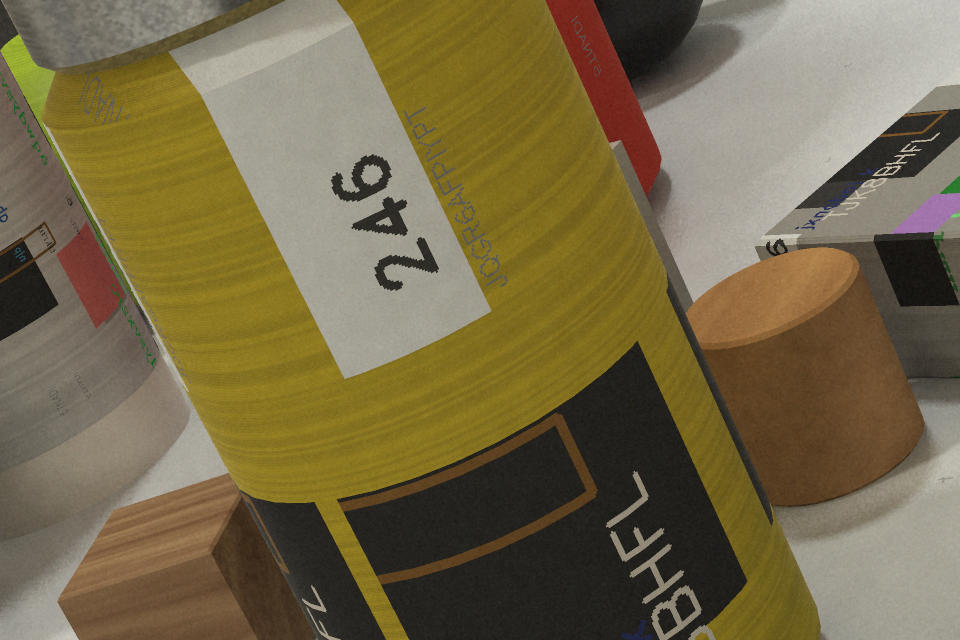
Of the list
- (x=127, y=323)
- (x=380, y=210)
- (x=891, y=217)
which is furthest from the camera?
(x=127, y=323)

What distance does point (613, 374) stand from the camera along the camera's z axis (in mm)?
305

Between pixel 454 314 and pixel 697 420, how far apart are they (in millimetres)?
41

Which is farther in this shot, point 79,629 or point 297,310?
point 79,629

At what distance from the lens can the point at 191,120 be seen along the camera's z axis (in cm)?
28.5

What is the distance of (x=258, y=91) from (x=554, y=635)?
0.254 feet

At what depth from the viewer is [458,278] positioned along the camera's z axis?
0.960 feet

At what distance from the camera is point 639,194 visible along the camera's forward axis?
0.423 m

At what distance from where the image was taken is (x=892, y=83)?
1.776 ft

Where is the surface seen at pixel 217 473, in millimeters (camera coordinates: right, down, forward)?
(-53, 31, 506)

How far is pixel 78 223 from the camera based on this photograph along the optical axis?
0.523m

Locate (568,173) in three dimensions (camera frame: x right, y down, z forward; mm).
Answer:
(11, -18, 302)

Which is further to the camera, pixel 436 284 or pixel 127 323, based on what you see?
pixel 127 323

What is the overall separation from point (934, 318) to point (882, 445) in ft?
0.089

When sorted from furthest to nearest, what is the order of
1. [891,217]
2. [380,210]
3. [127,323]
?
1. [127,323]
2. [891,217]
3. [380,210]

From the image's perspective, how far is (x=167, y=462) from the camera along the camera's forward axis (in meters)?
0.524

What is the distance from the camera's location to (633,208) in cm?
31.7

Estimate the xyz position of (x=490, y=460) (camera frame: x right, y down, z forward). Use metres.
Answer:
(0.001, 0.017, 0.299)

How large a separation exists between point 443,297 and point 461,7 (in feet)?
0.111

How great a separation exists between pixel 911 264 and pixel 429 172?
0.419 ft

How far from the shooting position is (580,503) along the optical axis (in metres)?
0.304
